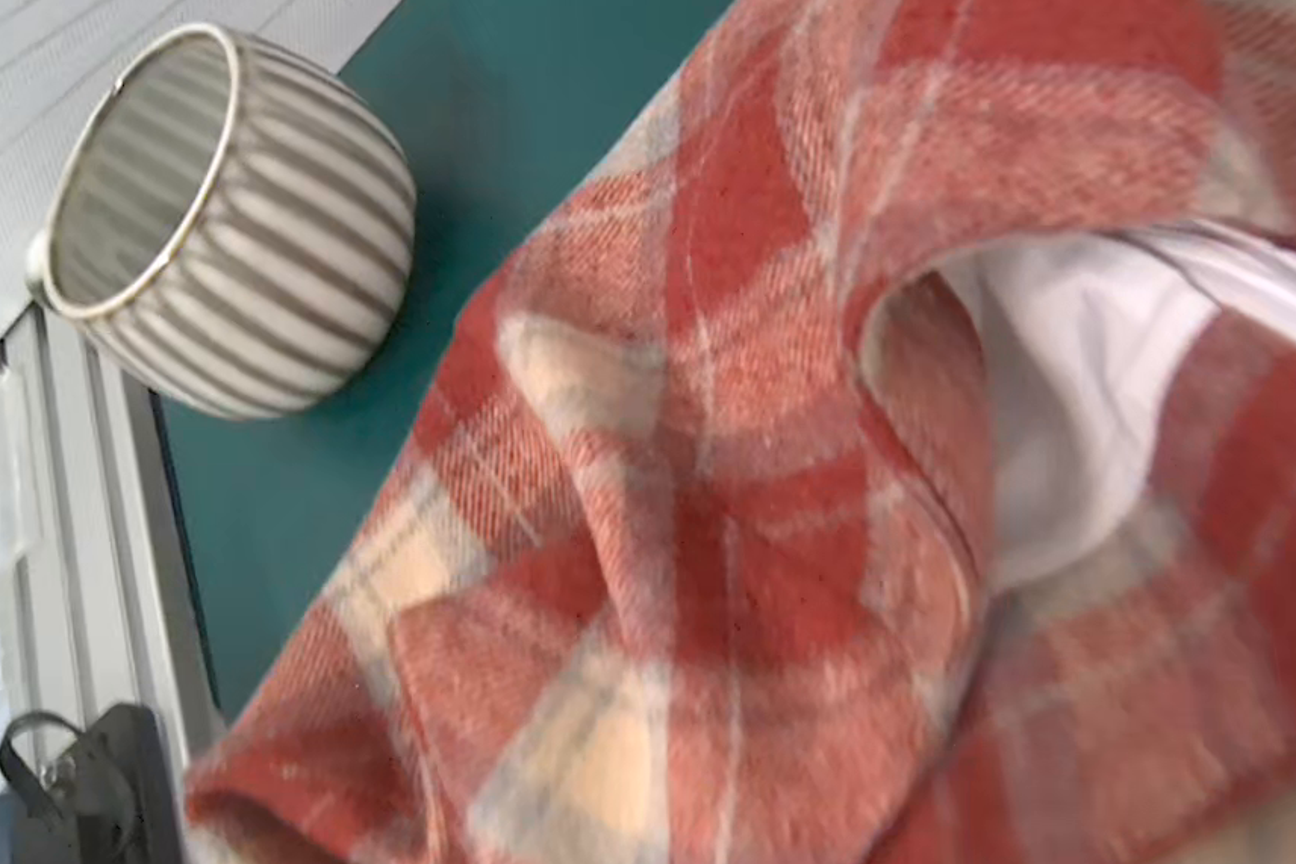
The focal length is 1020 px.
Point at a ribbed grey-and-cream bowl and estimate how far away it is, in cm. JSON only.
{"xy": [241, 247], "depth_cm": 27.3}
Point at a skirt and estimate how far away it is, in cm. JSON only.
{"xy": [1139, 721], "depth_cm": 15.6}
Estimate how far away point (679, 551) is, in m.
0.183
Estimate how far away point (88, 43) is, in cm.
38.0
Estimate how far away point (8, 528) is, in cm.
42.6
